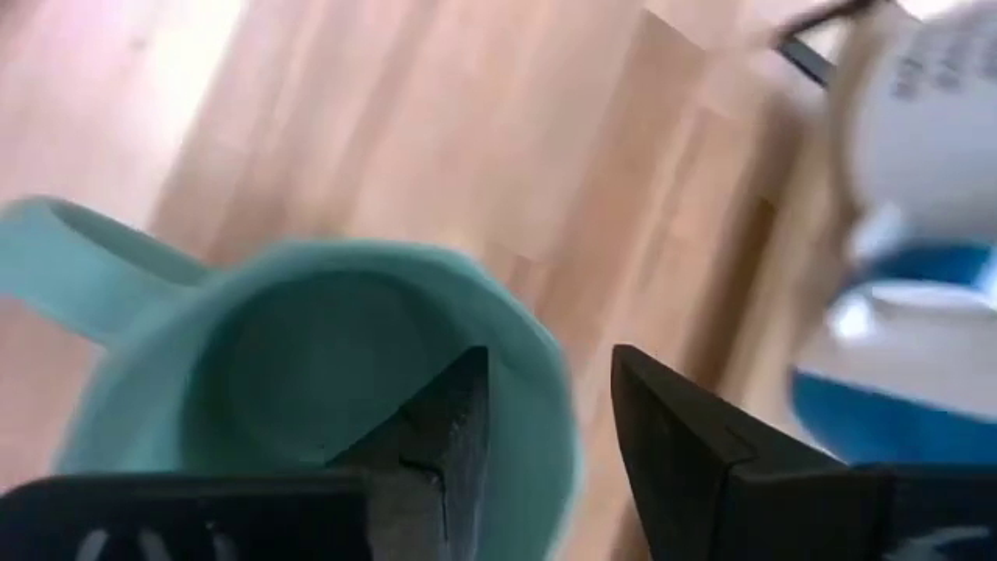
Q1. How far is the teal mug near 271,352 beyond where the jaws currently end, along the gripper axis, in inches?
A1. Roughly 1.5 inches.

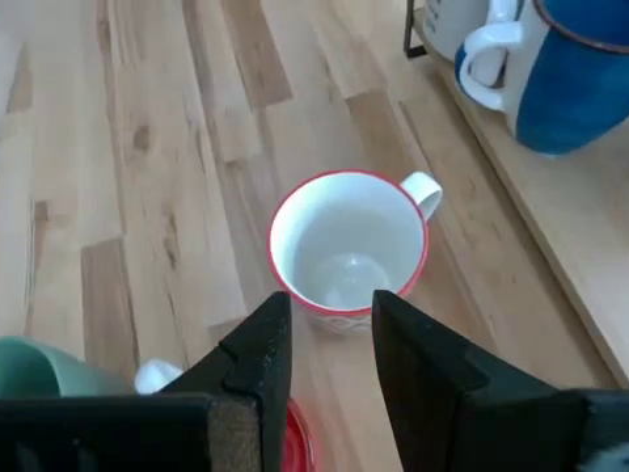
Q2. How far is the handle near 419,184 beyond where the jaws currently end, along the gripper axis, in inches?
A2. Roughly 5.6 inches.

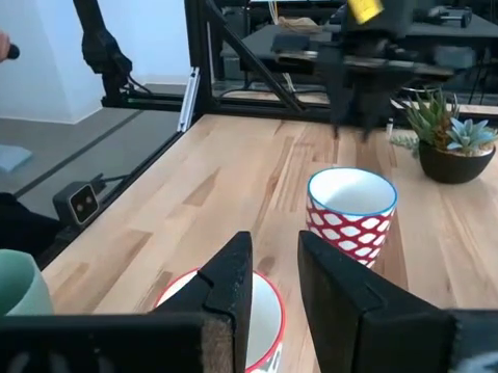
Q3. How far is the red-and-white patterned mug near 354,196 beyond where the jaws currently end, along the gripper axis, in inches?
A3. Roughly 9.0 inches.

